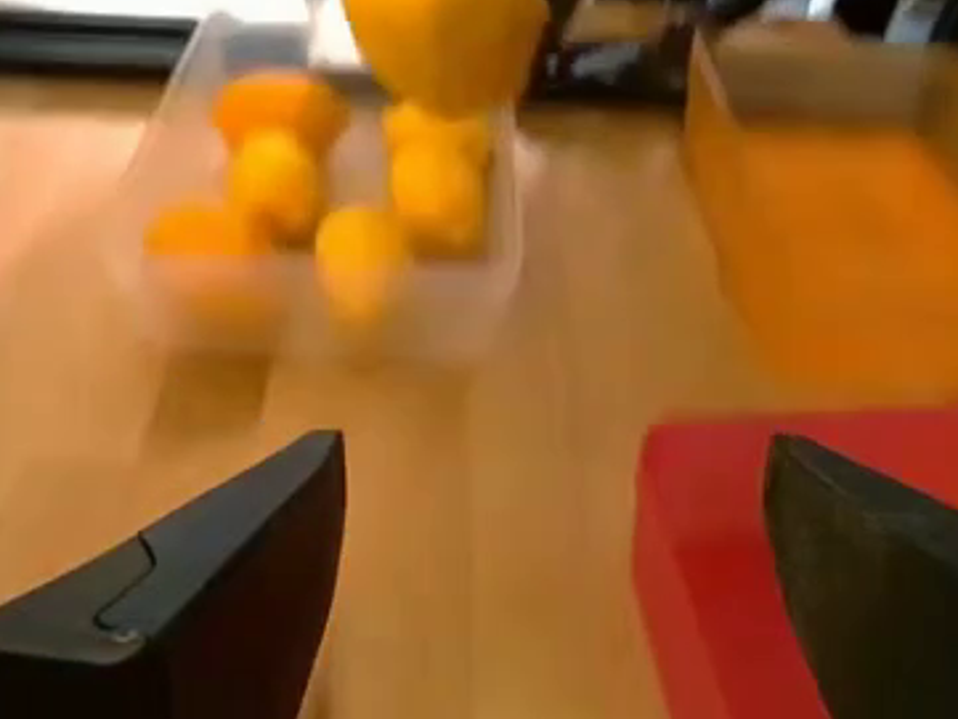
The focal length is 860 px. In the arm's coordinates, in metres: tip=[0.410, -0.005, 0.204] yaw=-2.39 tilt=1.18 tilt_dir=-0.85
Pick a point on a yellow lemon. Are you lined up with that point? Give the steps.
Yellow lemon: at (444, 3)
Spot straight below the gripper: below the picture
Gap right in the picture: about -0.019 m
Gap up in the picture: about 0.129 m
Picture right, in the arm's axes = (cos(yaw), sin(yaw)) = (cos(-2.39), sin(-2.39)) = (-0.731, -0.683)
Picture up, in the arm's axes = (-sin(yaw), cos(yaw)) = (0.683, -0.731)
Move = gap right * picture right + gap up * picture up = -0.019 * (-0.731, -0.683) + 0.129 * (0.683, -0.731) = (0.102, -0.081) m
Target = tip + move = (0.410, -0.005) + (0.102, -0.081) = (0.512, -0.086) m
Length of the move = sqrt(0.102^2 + (-0.081)^2) = 0.130 m
Lined up (within 0.02 m)? 0.130 >= 0.02, so no
